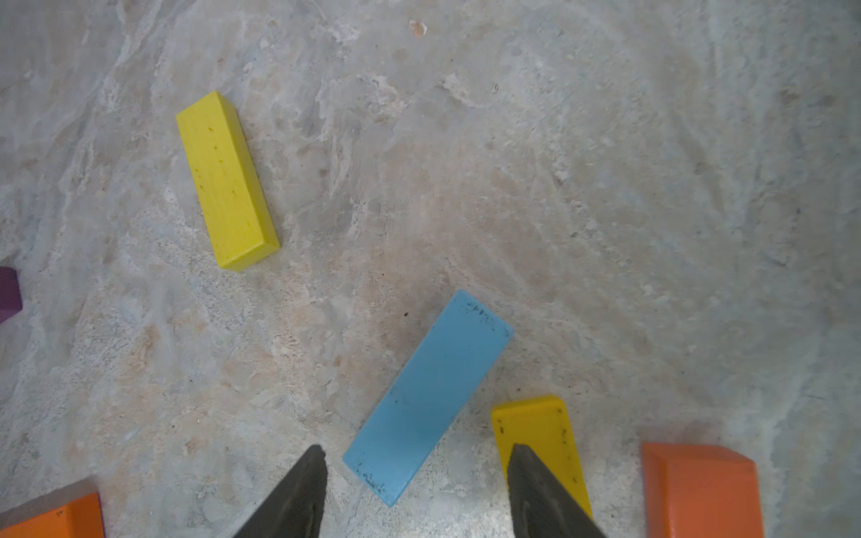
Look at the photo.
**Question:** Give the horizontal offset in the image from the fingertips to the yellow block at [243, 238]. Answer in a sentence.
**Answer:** Measured left/right from the fingertips, the yellow block at [243, 238] sits 8.9 centimeters left.

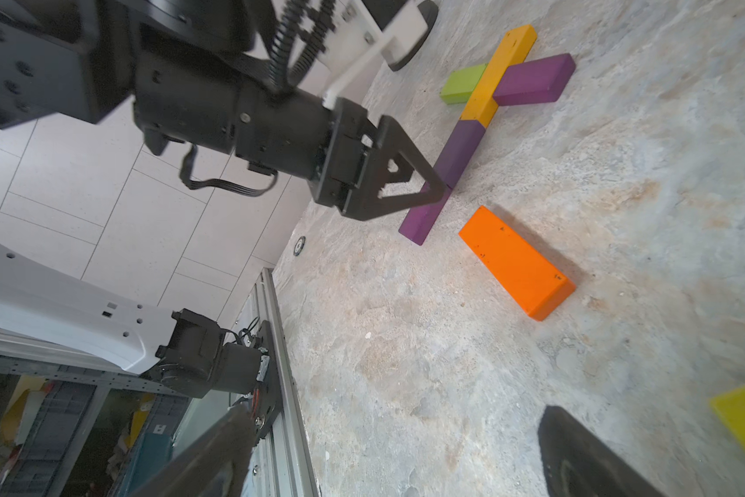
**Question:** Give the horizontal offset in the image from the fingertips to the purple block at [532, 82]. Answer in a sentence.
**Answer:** Measured left/right from the fingertips, the purple block at [532, 82] sits 11.0 centimeters right.

